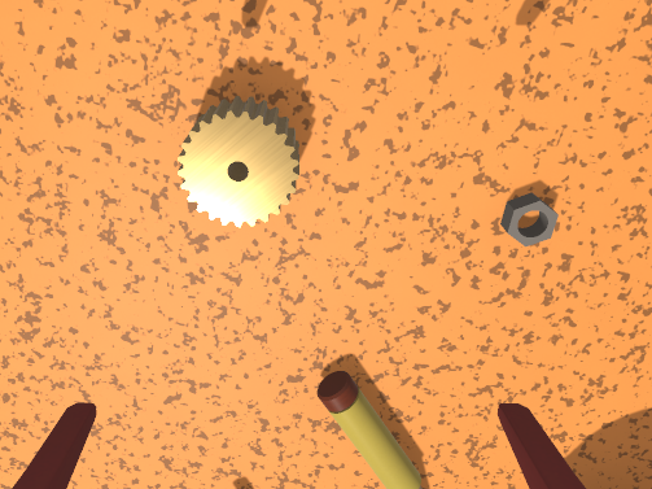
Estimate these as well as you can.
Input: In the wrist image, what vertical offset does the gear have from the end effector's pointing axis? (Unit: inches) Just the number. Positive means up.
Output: 1.3
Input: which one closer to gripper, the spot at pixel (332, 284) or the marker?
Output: spot at pixel (332, 284)
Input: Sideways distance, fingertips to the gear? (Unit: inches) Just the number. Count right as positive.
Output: -0.6
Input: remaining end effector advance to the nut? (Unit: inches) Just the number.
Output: 4.2
